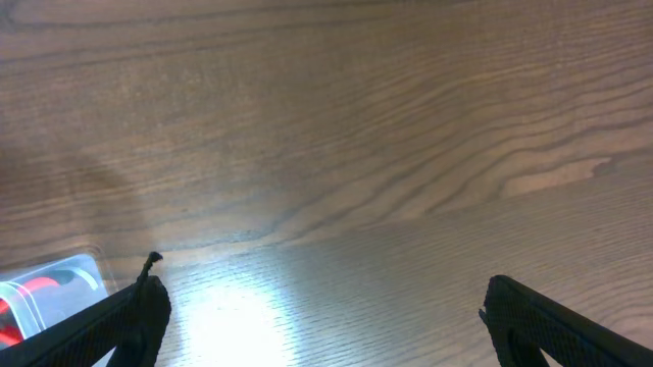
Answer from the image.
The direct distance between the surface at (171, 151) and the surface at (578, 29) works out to 40.2 cm.
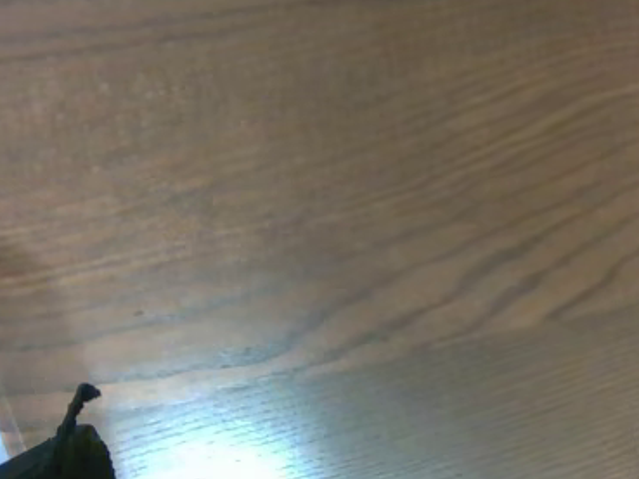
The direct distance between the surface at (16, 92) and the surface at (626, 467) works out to 40.0 cm.
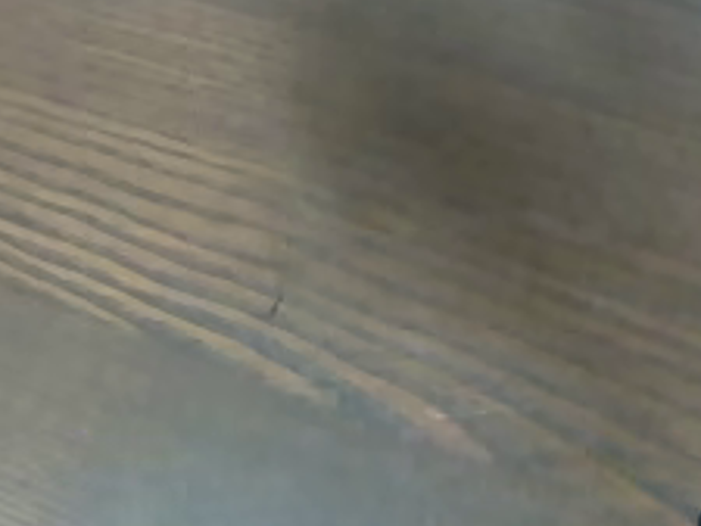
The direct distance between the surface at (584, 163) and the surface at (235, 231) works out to 13.8 cm.
